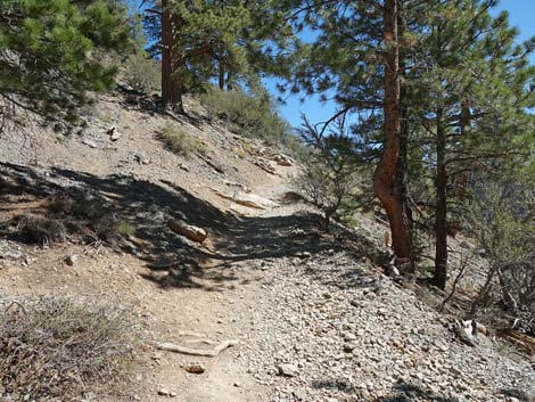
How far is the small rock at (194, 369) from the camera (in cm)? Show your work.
Edge pixels: (185, 368), (206, 368)
True size ≈ 18.1 cm
Apparent size = 206 − 185 = 21 px
Focal length ≈ 410 px
Distance = focal length × true size / apparent size = 410 × 18.1 / 21 = 353.4 cm
